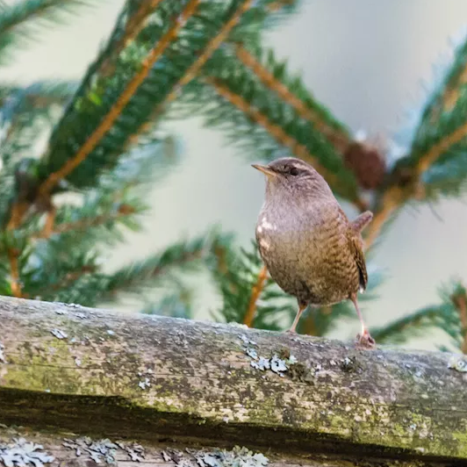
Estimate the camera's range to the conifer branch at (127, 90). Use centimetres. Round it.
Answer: 58cm
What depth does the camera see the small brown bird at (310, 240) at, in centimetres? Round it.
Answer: 60cm
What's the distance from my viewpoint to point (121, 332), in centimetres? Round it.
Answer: 44cm
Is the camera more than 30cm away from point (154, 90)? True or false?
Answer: True
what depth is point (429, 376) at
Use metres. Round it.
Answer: 0.47m
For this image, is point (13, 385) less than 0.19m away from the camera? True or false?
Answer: False
